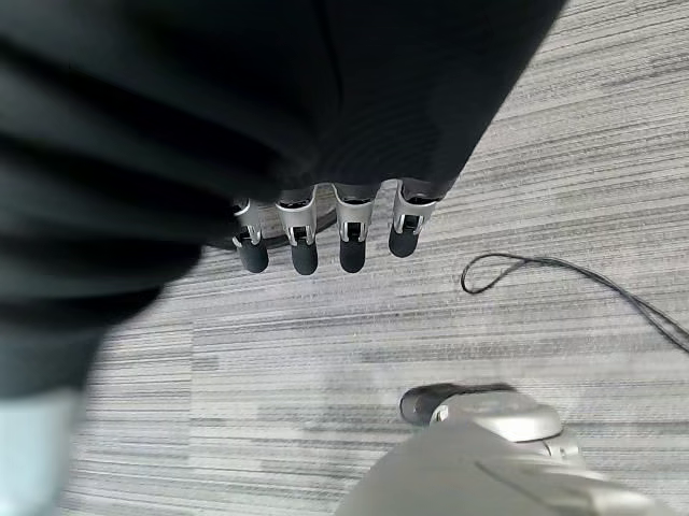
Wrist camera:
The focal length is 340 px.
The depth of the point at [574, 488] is 0.19 m.
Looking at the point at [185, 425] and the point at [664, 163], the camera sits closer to the point at [664, 163].
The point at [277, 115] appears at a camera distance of 0.06 m.
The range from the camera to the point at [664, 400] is 0.48 m.
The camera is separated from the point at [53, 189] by 0.05 m.
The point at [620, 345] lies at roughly 0.50 m from the camera.
